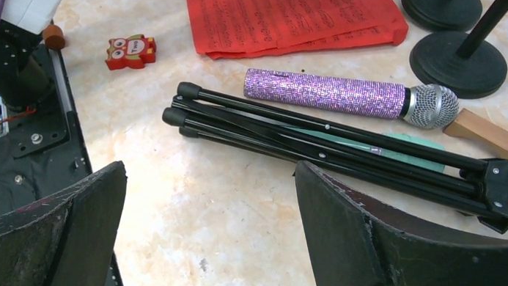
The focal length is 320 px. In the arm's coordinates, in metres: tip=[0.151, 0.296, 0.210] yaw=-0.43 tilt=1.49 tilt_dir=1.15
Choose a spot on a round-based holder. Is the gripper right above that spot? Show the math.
Round-based holder: at (472, 75)
Going straight down, the gripper lands at: (228, 264)
Offset right in the image ~ 0.308 m
Offset up in the image ~ 0.205 m
Image right, in the arm's axes = (cos(yaw), sin(yaw)) = (cos(-0.43), sin(-0.43)) = (0.909, -0.417)
Image up, in the arm's axes = (-sin(yaw), cos(yaw)) = (0.417, 0.909)
Move = offset right * image right + offset up * image up = 0.308 * (0.909, -0.417) + 0.205 * (0.417, 0.909) = (0.365, 0.058) m
Target = tip + move = (0.151, 0.296) + (0.365, 0.058) = (0.516, 0.354) m
Length of the move = sqrt(0.365**2 + 0.058**2) = 0.370 m
Lined up (within 0.02 m)? 0.370 >= 0.02, so no
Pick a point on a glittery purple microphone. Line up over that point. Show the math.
Glittery purple microphone: at (425, 104)
Going straight down, the gripper lands at: (228, 264)
Offset right in the image ~ 0.218 m
Offset up in the image ~ 0.145 m
Image right, in the arm's axes = (cos(yaw), sin(yaw)) = (cos(-0.43), sin(-0.43)) = (0.909, -0.417)
Image up, in the arm's axes = (-sin(yaw), cos(yaw)) = (0.417, 0.909)
Move = offset right * image right + offset up * image up = 0.218 * (0.909, -0.417) + 0.145 * (0.417, 0.909) = (0.259, 0.041) m
Target = tip + move = (0.151, 0.296) + (0.259, 0.041) = (0.410, 0.337) m
Length of the move = sqrt(0.259**2 + 0.041**2) = 0.262 m
Lined up before the move (within 0.02 m)? 0.262 >= 0.02, so no
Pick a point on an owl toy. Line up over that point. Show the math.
Owl toy: at (131, 52)
Going straight down, the gripper lands at: (228, 264)
Offset right in the image ~ -0.134 m
Offset up in the image ~ 0.282 m
Image right, in the arm's axes = (cos(yaw), sin(yaw)) = (cos(-0.43), sin(-0.43)) = (0.909, -0.417)
Image up, in the arm's axes = (-sin(yaw), cos(yaw)) = (0.417, 0.909)
Move = offset right * image right + offset up * image up = -0.134 * (0.909, -0.417) + 0.282 * (0.417, 0.909) = (-0.004, 0.312) m
Target = tip + move = (0.151, 0.296) + (-0.004, 0.312) = (0.147, 0.608) m
Length of the move = sqrt((-0.004)**2 + 0.312**2) = 0.312 m
Lined up before the move (within 0.02 m)? 0.312 >= 0.02, so no
